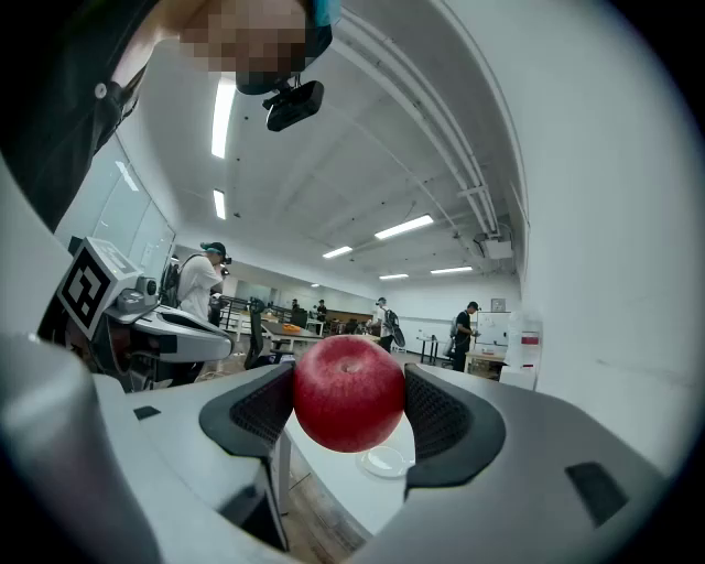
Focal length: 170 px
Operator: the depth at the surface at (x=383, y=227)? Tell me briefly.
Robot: Looks like 4.24 m.
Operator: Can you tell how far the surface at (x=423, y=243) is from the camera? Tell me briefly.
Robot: That's 4.49 m.
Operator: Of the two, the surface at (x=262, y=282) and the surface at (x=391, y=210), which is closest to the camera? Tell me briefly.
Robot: The surface at (x=391, y=210).
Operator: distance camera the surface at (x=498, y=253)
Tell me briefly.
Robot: 2.95 m or so.
